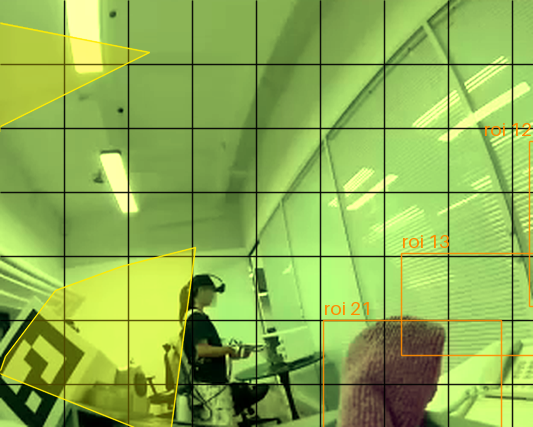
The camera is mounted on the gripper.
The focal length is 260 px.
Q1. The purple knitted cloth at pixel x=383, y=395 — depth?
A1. Approximately 0.06 metres

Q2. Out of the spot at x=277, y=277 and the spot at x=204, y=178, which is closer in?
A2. The spot at x=277, y=277

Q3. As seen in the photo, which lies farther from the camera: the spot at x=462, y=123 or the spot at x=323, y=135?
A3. The spot at x=323, y=135

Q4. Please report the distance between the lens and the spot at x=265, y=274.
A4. Approximately 3.87 metres

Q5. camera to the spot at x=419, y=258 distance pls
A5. Approximately 1.11 metres

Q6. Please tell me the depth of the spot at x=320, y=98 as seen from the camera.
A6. Approximately 2.17 metres

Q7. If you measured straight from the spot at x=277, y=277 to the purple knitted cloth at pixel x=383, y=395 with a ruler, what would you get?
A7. Approximately 3.36 metres

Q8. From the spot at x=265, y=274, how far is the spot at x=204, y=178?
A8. Approximately 1.87 metres

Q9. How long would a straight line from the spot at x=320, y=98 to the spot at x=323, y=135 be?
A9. Approximately 0.36 metres

